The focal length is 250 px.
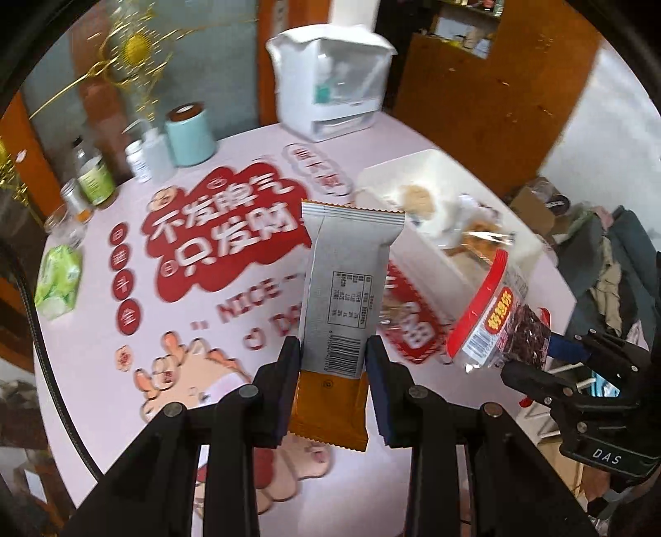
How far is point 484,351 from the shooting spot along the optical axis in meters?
0.126

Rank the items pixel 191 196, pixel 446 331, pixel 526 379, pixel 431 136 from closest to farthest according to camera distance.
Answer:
pixel 526 379
pixel 446 331
pixel 191 196
pixel 431 136

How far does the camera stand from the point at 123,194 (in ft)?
1.428

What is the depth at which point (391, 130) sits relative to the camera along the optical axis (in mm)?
655

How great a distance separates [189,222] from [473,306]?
0.454 meters

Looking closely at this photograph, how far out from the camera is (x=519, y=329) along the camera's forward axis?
12.9 cm

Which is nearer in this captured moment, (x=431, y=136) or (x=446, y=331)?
(x=446, y=331)

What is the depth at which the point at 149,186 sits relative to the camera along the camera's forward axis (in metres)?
0.451

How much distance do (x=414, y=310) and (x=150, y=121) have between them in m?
0.706

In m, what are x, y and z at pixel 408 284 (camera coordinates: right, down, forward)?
(0.126, 0.007, 0.387)

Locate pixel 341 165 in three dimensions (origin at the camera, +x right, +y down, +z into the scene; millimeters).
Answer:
(29, -254, 526)

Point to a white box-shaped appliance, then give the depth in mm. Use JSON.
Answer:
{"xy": [331, 78], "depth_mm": 450}

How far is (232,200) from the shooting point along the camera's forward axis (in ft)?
1.450

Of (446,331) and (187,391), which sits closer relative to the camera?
(187,391)

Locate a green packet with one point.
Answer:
(58, 280)

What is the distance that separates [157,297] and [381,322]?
0.343 m

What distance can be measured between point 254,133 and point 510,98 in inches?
68.68

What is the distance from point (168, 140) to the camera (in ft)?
1.378

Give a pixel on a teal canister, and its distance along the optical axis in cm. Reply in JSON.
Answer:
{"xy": [190, 136], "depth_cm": 42.8}

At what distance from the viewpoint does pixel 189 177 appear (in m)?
0.470
